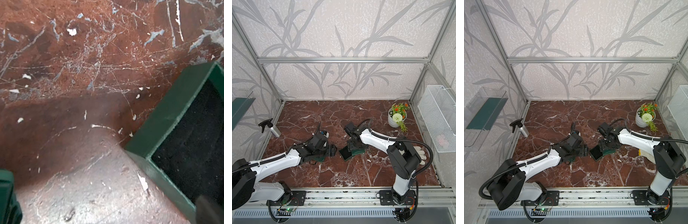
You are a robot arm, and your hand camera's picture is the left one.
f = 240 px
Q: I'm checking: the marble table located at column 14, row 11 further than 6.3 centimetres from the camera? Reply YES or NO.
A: YES.
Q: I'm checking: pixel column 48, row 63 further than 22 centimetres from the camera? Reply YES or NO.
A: NO.
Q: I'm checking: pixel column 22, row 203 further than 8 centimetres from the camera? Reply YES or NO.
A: YES.
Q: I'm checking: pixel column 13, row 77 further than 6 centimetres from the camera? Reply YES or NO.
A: YES.
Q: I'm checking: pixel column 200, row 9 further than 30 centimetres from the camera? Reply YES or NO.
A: NO.
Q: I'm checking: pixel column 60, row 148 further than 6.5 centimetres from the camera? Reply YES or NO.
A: YES.
